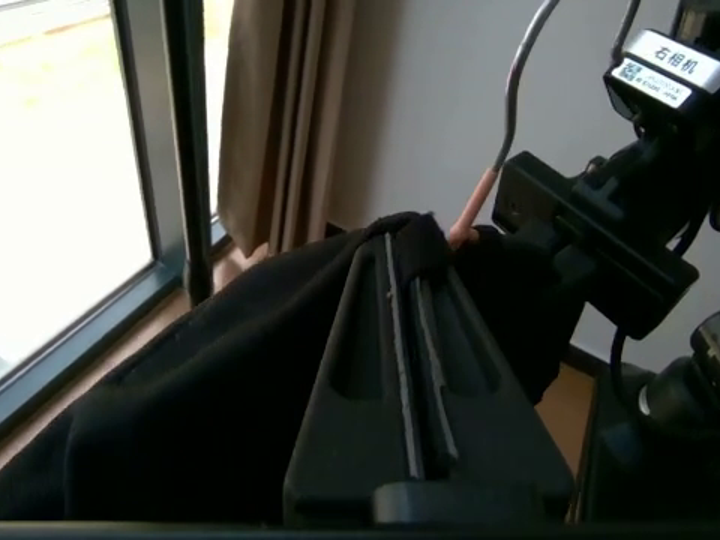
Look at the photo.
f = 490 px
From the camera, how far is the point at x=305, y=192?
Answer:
about 146.9 centimeters
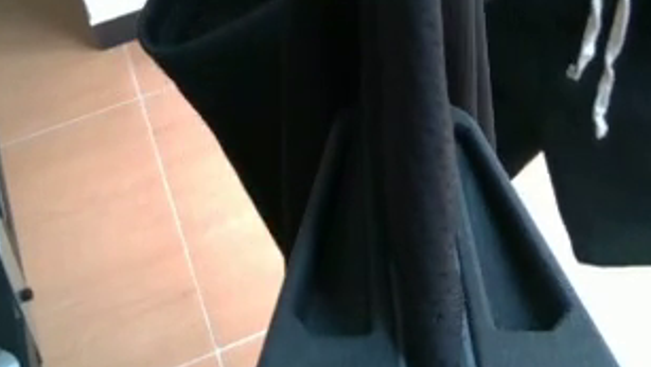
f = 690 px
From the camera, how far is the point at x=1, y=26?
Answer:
about 203.9 centimeters
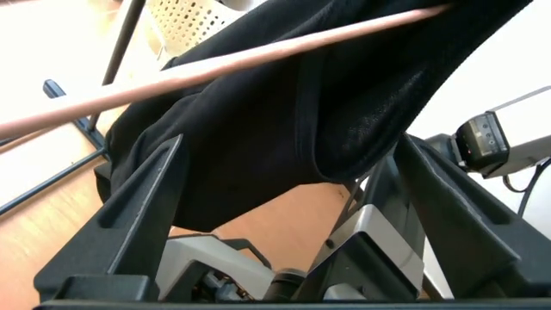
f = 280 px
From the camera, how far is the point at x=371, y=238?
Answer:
about 37.5 centimeters
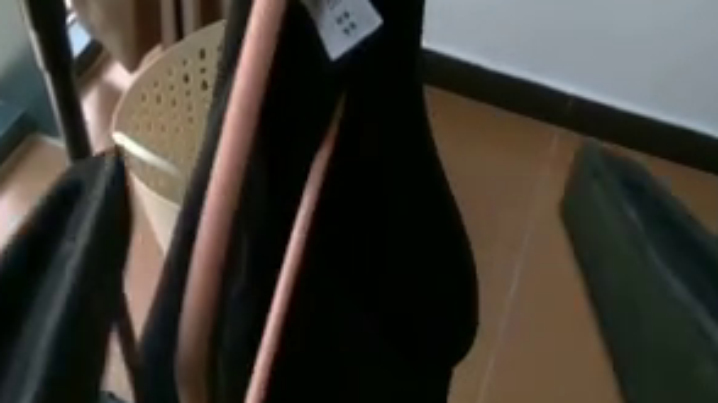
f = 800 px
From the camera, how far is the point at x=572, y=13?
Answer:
about 146.8 centimeters
